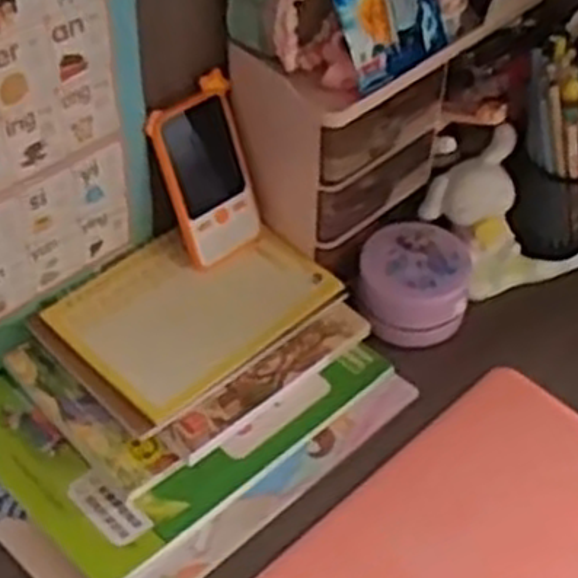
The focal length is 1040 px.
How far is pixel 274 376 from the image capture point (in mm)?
701

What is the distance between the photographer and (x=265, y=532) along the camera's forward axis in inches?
26.10

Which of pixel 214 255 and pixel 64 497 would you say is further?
pixel 214 255

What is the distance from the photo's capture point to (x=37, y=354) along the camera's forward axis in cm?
71.9

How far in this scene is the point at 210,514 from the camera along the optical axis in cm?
66.1

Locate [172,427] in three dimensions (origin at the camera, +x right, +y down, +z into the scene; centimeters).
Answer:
(-7.5, 8.9, 66.7)

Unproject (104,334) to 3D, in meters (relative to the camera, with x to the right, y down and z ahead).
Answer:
(-0.127, 0.031, 0.720)

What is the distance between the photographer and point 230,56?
714 millimetres

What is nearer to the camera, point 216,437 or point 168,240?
point 216,437

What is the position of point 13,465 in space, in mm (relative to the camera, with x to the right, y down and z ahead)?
(-180, 115, 681)

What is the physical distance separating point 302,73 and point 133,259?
7.10 inches

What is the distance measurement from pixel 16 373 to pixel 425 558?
0.993ft

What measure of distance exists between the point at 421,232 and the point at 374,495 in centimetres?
20.3

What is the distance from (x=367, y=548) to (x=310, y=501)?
0.158 feet

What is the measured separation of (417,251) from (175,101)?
0.204 m

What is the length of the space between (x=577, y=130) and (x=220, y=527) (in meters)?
0.363

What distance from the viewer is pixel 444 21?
712 mm

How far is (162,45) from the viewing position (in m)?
0.671

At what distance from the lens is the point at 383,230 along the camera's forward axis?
0.768 meters

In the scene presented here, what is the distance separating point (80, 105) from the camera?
2.111 ft

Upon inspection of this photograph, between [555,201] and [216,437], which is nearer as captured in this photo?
[216,437]
